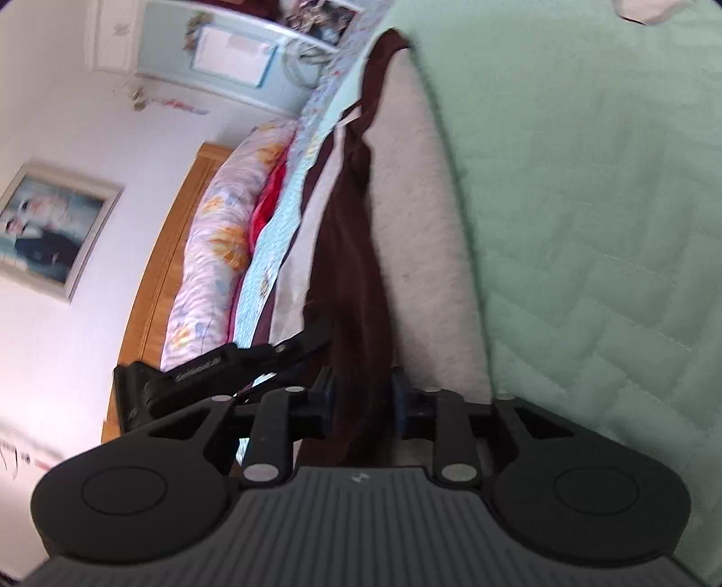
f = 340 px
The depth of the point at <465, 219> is 0.156 meters.
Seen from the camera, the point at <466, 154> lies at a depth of 0.167 meters.
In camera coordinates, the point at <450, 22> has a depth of 0.232 meters.
